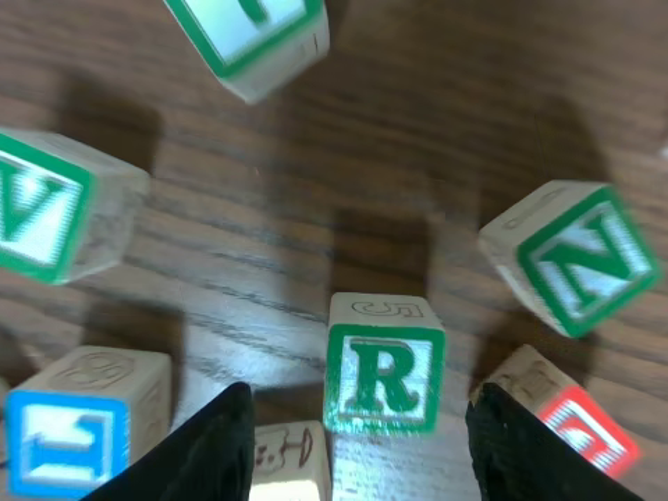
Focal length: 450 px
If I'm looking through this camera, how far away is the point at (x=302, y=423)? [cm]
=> Approx. 14.8 centimetres.
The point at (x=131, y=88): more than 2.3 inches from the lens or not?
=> Yes.
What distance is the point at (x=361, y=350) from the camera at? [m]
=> Approx. 0.114 metres.
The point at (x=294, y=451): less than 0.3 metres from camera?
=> Yes.
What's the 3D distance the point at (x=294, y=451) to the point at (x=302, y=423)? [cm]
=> Approx. 1.5 centimetres.
